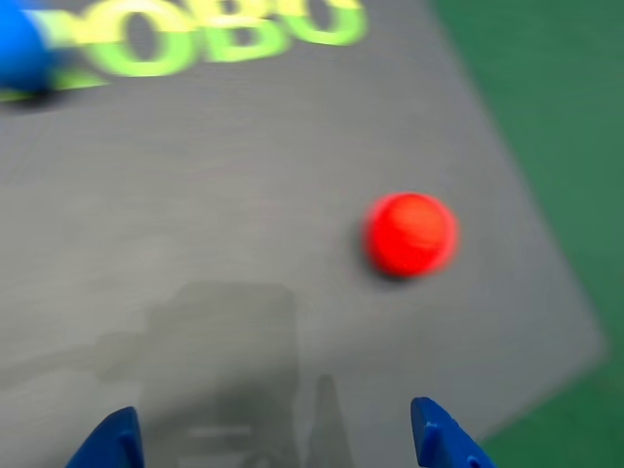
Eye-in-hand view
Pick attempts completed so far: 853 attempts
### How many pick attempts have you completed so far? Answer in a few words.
853 attempts

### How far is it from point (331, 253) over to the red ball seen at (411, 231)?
Somewhere around 34 mm.

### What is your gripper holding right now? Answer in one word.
Nothing

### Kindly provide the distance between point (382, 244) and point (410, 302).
I get 34 mm.

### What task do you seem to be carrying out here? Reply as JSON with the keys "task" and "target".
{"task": "reaching to pick up an object", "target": "red ball"}

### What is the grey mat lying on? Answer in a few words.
A green surface

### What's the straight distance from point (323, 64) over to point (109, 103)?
About 92 mm apart.

